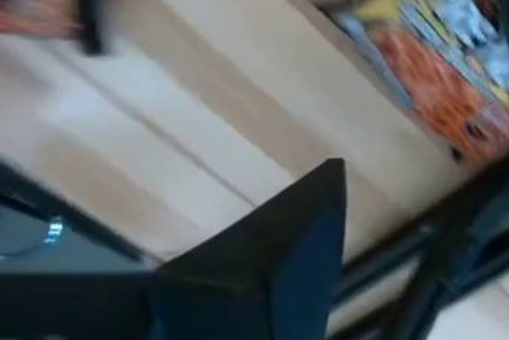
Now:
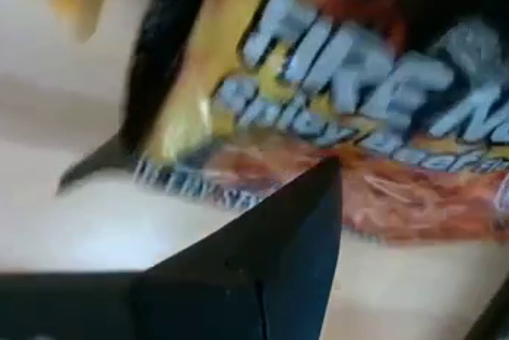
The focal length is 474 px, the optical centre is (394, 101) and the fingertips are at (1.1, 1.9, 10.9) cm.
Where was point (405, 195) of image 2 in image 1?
[440, 89]
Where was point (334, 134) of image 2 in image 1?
[435, 40]
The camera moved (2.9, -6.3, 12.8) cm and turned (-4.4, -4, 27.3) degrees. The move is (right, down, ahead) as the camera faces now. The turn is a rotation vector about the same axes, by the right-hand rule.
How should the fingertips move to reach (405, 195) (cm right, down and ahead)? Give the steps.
Match in image 1: (440, 89)
Lens distortion: small
With the camera's turn undone = (440, 89) rotated by (4.4, 4, -27.3) degrees = (453, 26)
Disparity in y = 26 - 195 = -169 px
Pixels from centre = 26 - 101 = -75 px
Depth = (focal length * move down - pixels from centre * move ahead) / disparity = (474 * (-6.3) - (-75) * 12.8) / (-169) = (-2986.2 - (-960)) / (-169) = -2026.2 / (-169) = 12.0 cm
Right of the camera = (x - centre x) * depth / focal length = (405 - 394) * 12.0 / 474 = 0.3 cm
Down from the camera = (y - centre y) * depth / focal length = (195 - 101) * 12.0 / 474 = 2.4 cm
Offset = (right, down, depth) - fingertips = (0.3, 2.4, 12.0) - (1.1, 1.9, 10.9) = (-0.8, 0.5, 1.1) cm
Between the fingers? maybe
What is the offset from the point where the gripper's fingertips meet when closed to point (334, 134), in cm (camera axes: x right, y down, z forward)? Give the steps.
Match in image 1: (435, 40)
Lens distortion: small
With the camera's turn undone = (435, 40) rotated by (4.4, 4, -27.3) degrees = (426, -17)
Disparity in y = -17 - 134 = -151 px
Pixels from centre = -17 - 101 = -118 px
Depth = (focal length * move down - pixels from centre * move ahead) / disparity = (474 * (-6.3) - (-118) * 12.8) / (-151) = (-2986.2 - (-1510.4)) / (-151) = -1475.8 / (-151) = 9.8 cm
Right of the camera = (x - centre x) * depth / focal length = (334 - 394) * 9.8 / 474 = -1.2 cm
Down from the camera = (y - centre y) * depth / focal length = (134 - 101) * 9.8 / 474 = 0.7 cm
Offset = (right, down, depth) - fingertips = (-1.2, 0.7, 9.8) - (1.1, 1.9, 10.9) = (-2.3, -1.2, -1.1) cm
Between the fingers? maybe
